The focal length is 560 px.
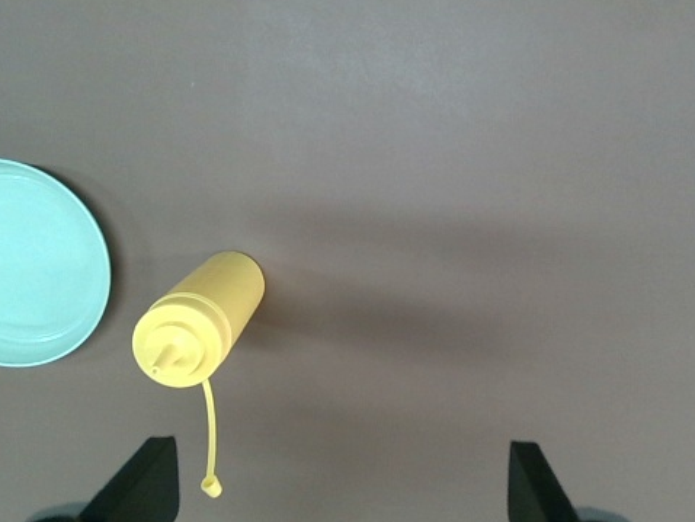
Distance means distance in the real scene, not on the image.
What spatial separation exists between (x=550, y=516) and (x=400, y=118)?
17.01 inches

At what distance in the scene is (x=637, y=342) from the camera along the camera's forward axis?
1.756 feet

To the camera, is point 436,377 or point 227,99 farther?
point 436,377

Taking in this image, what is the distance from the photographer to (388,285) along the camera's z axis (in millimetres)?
541

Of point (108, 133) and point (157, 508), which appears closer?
point (157, 508)

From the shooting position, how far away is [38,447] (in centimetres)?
61.1

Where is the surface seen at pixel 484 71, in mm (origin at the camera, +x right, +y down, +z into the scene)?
(123, -168, 489)

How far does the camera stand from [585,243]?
20.35 inches

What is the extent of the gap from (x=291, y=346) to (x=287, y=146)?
195mm

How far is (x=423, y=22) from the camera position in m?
0.48

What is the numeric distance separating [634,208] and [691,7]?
18.0 cm

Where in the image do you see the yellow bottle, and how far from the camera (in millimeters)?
(197, 320), 394 millimeters

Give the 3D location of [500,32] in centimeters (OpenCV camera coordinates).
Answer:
(13.5, -20.1, 48.0)

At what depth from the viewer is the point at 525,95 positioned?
491 millimetres

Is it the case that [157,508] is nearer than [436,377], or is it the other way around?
[157,508]

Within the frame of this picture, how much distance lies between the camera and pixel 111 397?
0.59 metres

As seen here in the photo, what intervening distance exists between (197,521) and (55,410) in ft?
0.61

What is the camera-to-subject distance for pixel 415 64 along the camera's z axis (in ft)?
1.62
